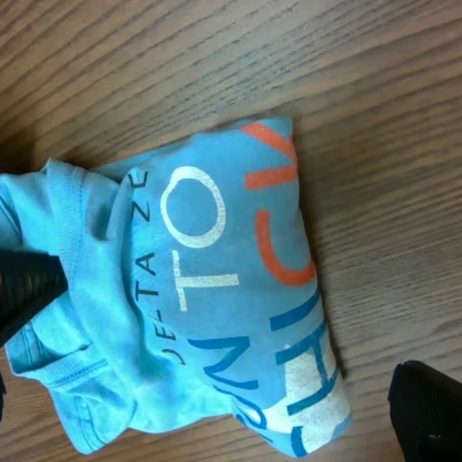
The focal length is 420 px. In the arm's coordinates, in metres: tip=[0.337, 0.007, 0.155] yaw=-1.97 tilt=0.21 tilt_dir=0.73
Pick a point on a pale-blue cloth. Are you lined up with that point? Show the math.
Pale-blue cloth: at (180, 339)
Spot straight below the gripper: (244, 216)
Error right in the image ≈ -0.031 m
Error up in the image ≈ -0.070 m
Image right, in the arm's axes = (cos(yaw), sin(yaw)) = (cos(-1.97), sin(-1.97)) = (-0.389, -0.921)
Image up, in the arm's axes = (-sin(yaw), cos(yaw)) = (0.921, -0.389)
Move = error right · image right + error up · image up = -0.031 · (-0.389, -0.921) + (-0.070) · (0.921, -0.389) = (-0.052, 0.056) m
Goal = tip + move = (0.337, 0.007) + (-0.052, 0.056) = (0.285, 0.063) m
Length of the move = √((-0.052)² + 0.056²) = 0.076 m
Lined up (within 0.02 m)? 0.076 ≥ 0.02, so no
